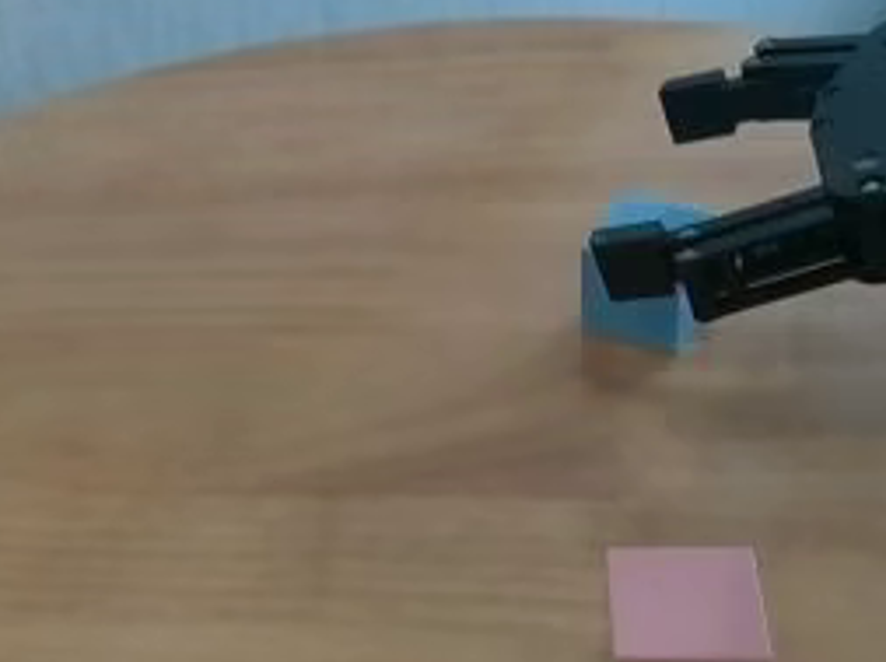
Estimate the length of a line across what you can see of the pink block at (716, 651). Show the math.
Real span ≈ 3.0 cm
Endpoints: (614, 651), (772, 651)
Apparent span = 772 − 614 = 158 px
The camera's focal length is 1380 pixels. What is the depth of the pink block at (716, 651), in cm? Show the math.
Depth = focal length × real span ÷ apparent span = 1380 × 3.0 ÷ 158 = 26.2 cm
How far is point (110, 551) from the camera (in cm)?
35.8
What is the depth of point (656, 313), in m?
0.388
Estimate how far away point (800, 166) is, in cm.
46.3
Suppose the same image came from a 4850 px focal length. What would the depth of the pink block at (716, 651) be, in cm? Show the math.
Depth = focal length × real span ÷ apparent span = 4850 × 3.0 ÷ 158 = 92.1 cm
